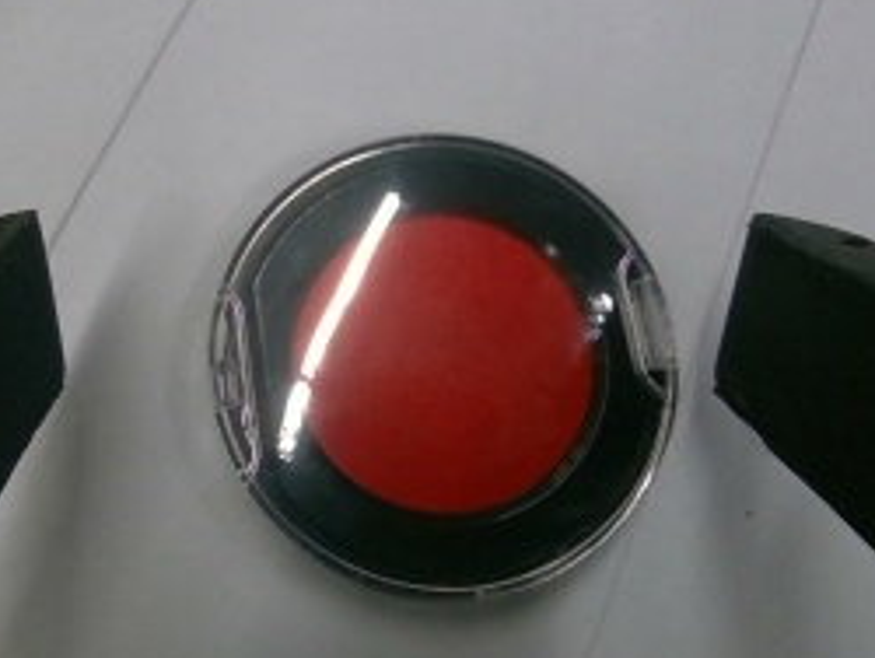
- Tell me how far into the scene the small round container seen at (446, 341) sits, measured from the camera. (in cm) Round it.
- 10 centimeters.
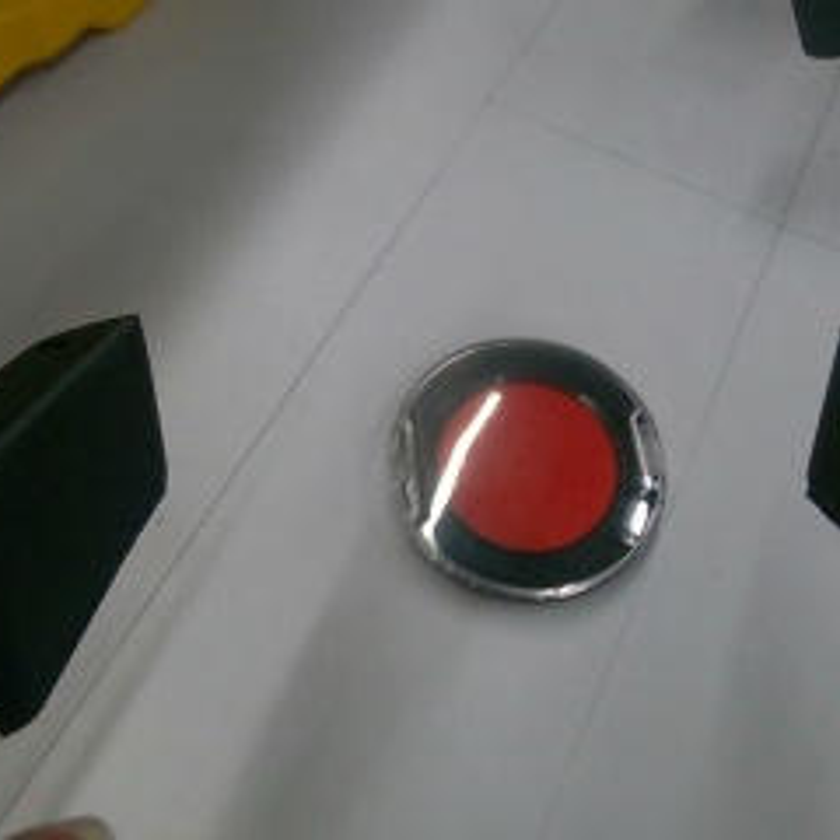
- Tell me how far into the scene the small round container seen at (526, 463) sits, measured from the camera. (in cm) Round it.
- 17 centimeters.
